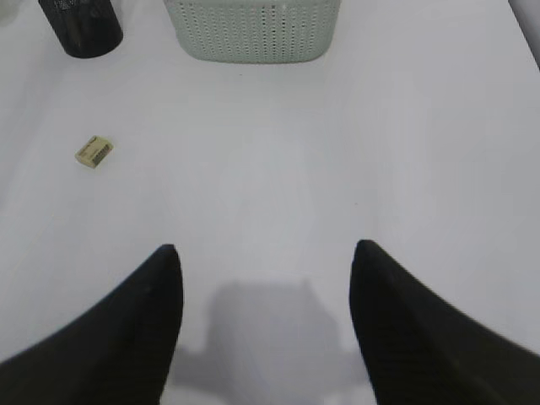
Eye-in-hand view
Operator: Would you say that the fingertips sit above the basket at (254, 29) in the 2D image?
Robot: No.
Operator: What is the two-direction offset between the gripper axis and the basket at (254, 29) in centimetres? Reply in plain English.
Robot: The planar move that aligns the end effector with the basket at (254, 29) is 0.7 centimeters left and 4.1 centimeters up.
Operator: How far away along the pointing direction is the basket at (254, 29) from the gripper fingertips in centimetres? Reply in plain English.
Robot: The basket at (254, 29) lies ahead of the gripper tips, along the gripper axis, by 40.8 centimeters.
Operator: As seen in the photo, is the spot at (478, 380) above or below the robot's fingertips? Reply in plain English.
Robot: In the photo, the spot at (478, 380) is below the robot's fingertips.
